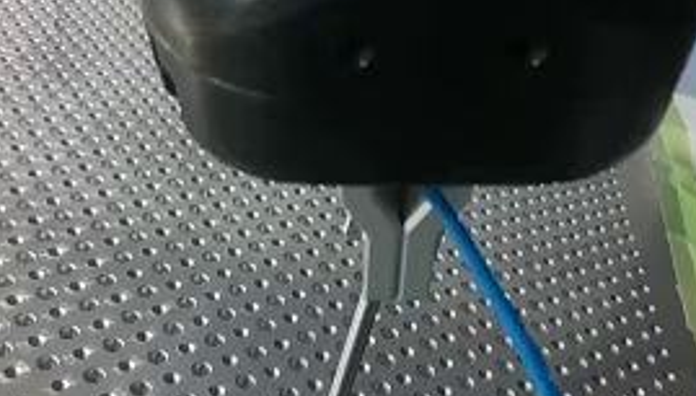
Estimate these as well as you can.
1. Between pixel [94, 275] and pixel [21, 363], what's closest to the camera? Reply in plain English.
Pixel [21, 363].
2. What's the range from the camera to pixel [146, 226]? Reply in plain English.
Estimated at 16.5 in.
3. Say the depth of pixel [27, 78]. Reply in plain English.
That's 20.7 in.
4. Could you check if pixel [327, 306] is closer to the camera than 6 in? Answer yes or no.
no
